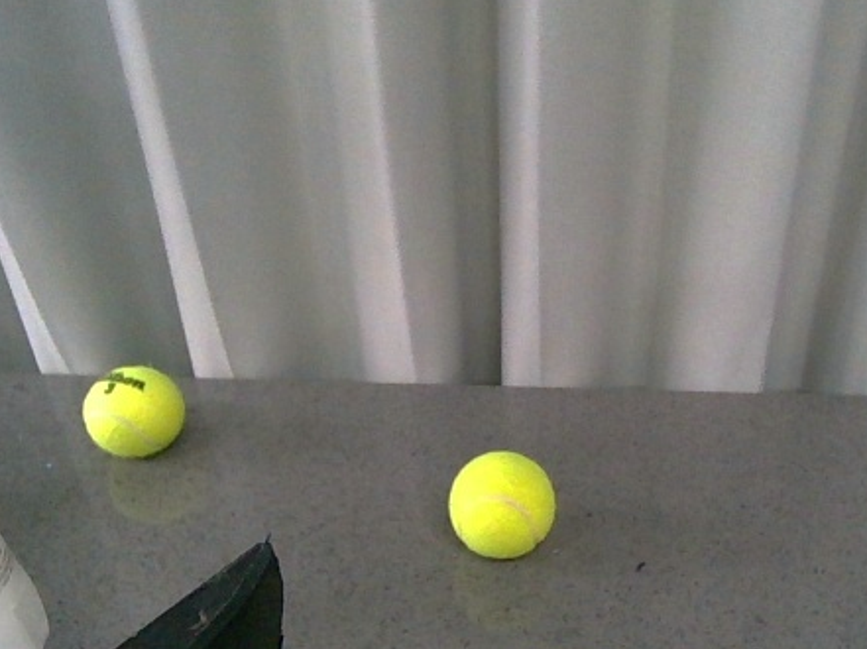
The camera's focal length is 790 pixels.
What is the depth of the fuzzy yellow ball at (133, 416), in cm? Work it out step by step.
True span ≈ 6.8 cm
Edge pixels: (133, 366), (133, 457)
Span in the image = 457 - 366 = 91 px
Distance from the camera = focal length · true span / span in the image = 790 · 6.8 / 91 = 59.0 cm
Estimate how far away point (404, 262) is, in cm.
63.7
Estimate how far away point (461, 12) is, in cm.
56.5
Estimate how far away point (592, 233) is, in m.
0.636
